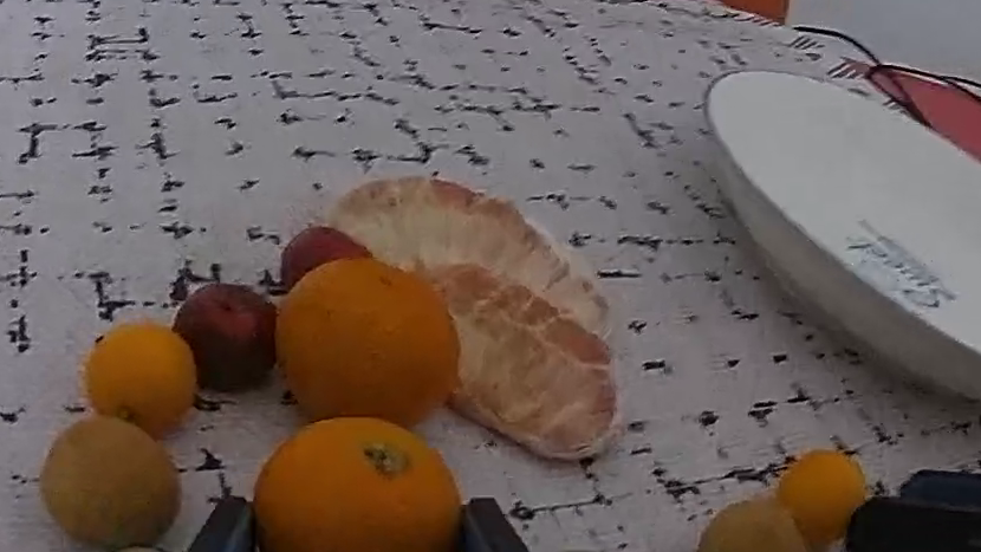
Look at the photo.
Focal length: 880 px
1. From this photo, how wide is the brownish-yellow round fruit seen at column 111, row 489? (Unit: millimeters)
28 millimeters
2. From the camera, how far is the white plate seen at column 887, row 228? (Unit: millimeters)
339 millimeters
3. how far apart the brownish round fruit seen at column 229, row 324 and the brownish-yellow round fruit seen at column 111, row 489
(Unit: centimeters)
5 centimeters
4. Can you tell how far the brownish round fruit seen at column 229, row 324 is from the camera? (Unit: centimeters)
20 centimeters
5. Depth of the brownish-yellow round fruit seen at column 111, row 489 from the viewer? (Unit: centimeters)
16 centimeters
